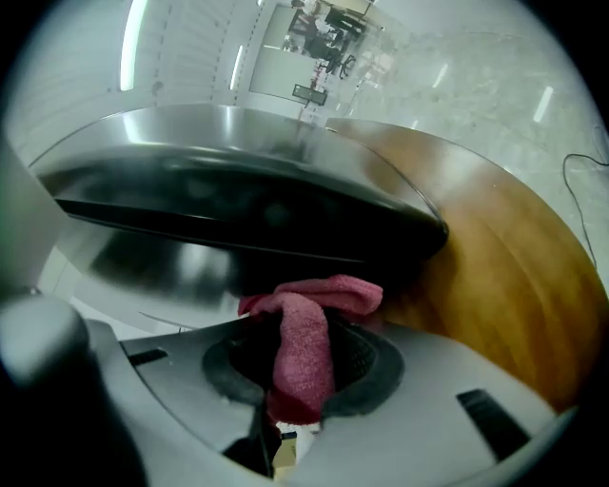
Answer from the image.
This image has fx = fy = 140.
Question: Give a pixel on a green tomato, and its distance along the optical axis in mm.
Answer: I don't see any green tomato in this image.

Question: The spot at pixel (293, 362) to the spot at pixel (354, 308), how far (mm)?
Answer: Roughly 59 millimetres in a straight line.

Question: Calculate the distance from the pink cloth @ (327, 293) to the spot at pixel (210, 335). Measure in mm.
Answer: Just about 82 millimetres.

